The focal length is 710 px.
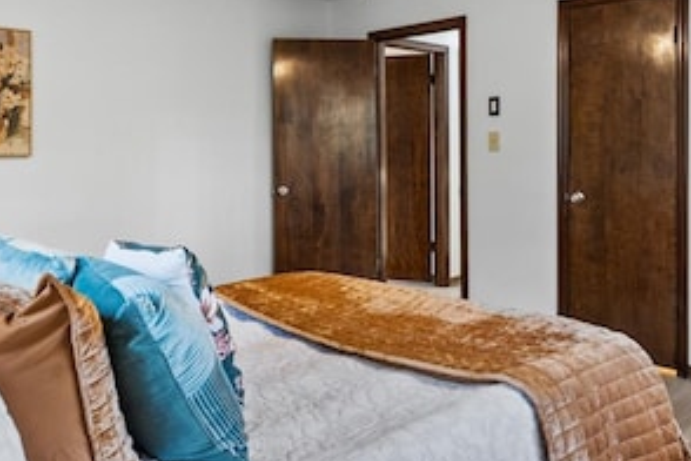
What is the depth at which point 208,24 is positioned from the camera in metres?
4.74

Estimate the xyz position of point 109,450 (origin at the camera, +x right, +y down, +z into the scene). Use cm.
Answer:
(-41, 38, 130)

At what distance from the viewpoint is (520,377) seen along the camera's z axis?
1.70m

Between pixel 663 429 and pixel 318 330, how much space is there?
984mm

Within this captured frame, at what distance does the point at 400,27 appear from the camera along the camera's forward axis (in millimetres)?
5044

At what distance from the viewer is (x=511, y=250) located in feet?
15.0

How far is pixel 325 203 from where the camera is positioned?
525cm

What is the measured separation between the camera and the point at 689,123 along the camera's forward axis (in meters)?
3.72

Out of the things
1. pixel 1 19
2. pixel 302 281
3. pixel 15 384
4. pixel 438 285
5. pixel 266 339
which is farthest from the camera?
pixel 438 285

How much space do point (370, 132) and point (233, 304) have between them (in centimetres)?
296

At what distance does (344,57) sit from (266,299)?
3031 millimetres

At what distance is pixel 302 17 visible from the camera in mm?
5325

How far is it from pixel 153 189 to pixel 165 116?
1.58 feet

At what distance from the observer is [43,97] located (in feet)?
13.2

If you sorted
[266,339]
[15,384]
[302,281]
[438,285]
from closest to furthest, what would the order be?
1. [15,384]
2. [266,339]
3. [302,281]
4. [438,285]

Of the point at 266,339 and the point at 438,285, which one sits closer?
the point at 266,339

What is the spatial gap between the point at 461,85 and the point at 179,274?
3.37 m

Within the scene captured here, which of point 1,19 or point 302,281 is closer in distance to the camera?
point 302,281

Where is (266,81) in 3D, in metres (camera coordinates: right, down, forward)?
(-0.58, -1.11, 5.14)

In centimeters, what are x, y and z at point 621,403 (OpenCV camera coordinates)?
(70, 43, 184)

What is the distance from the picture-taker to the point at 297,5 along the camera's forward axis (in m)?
5.28

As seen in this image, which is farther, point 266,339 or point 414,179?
point 414,179

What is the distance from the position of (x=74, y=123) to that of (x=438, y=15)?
8.16ft
